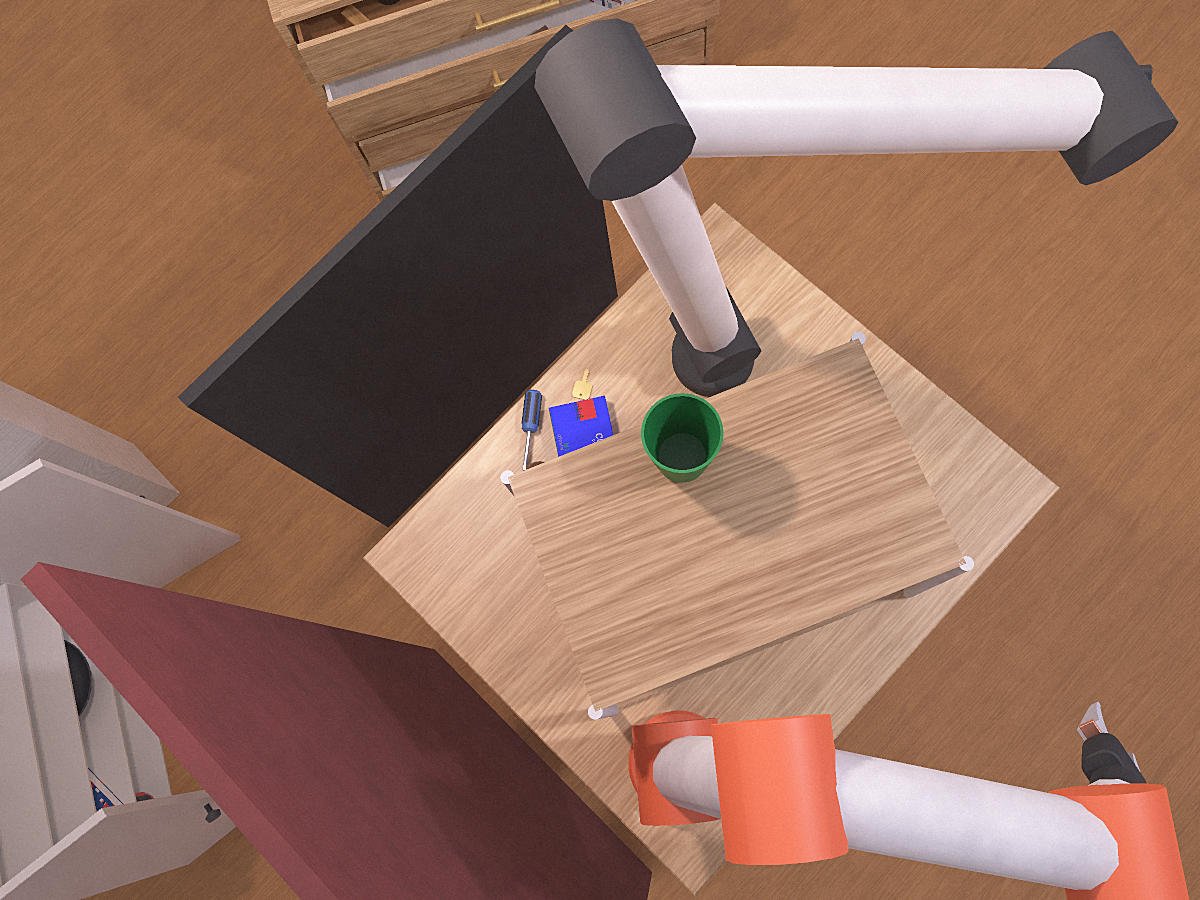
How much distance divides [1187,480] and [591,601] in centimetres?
165.9

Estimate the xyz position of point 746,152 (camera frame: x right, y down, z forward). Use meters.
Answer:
(0.111, -0.226, 0.812)

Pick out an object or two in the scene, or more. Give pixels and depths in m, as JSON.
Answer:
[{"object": "cup", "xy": [682, 436], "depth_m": 1.155}, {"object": "screwdriver", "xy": [530, 418], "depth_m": 1.459}]

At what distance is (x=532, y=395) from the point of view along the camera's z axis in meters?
1.466

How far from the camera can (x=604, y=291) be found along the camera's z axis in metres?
2.326

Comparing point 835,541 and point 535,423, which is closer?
point 835,541

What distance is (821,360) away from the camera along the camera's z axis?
116.7 centimetres

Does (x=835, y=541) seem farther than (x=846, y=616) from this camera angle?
No

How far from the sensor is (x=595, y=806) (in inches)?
85.38

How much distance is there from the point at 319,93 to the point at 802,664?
1.436 meters

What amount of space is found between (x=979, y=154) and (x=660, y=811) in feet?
6.055

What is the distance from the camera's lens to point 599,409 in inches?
57.03

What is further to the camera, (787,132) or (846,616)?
(846,616)

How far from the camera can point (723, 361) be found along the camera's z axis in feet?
4.401

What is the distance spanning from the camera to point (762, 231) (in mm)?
2429

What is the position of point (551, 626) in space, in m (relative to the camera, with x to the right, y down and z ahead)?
(-0.064, 0.233, 1.414)

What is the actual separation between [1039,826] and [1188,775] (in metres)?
1.484

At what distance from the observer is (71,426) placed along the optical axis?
2.093 metres
